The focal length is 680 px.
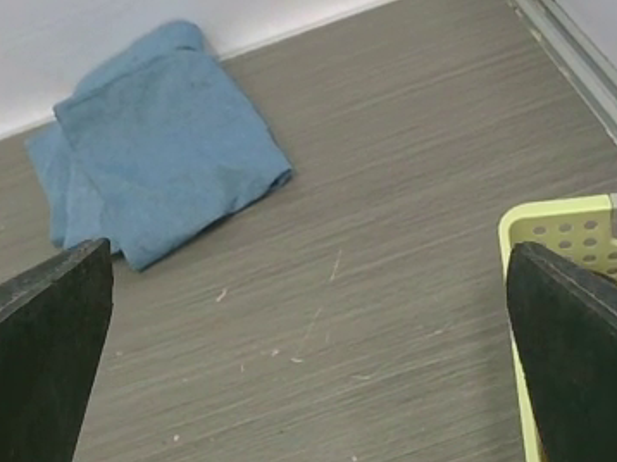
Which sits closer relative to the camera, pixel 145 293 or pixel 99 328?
pixel 99 328

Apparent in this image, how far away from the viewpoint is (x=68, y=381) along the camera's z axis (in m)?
0.127

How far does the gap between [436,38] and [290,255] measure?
278 millimetres

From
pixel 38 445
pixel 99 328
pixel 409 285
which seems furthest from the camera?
pixel 409 285

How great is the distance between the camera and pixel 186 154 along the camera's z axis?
59.9 cm

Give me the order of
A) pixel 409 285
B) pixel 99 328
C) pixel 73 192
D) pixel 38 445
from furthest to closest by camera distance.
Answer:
pixel 73 192
pixel 409 285
pixel 99 328
pixel 38 445

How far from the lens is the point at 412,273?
0.496 m

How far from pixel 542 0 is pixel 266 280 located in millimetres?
408

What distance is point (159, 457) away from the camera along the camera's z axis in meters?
0.464

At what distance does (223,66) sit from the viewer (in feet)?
2.197

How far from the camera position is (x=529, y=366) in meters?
0.136

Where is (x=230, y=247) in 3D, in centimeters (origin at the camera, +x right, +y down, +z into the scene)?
(-6.4, 1.3, 55.9)

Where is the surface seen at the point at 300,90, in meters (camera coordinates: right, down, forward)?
(-0.007, -0.139, 0.660)

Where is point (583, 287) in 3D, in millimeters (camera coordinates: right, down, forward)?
(46, 9, 113)

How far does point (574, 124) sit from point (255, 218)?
27.2cm

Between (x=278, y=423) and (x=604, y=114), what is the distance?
1.155ft

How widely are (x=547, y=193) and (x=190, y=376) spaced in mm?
295

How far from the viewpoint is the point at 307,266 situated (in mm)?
527

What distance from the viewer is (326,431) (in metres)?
0.442

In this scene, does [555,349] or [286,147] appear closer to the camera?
[555,349]

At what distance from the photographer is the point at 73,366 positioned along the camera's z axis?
130mm

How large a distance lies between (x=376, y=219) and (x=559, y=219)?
0.556 feet

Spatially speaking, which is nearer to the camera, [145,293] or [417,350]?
[417,350]
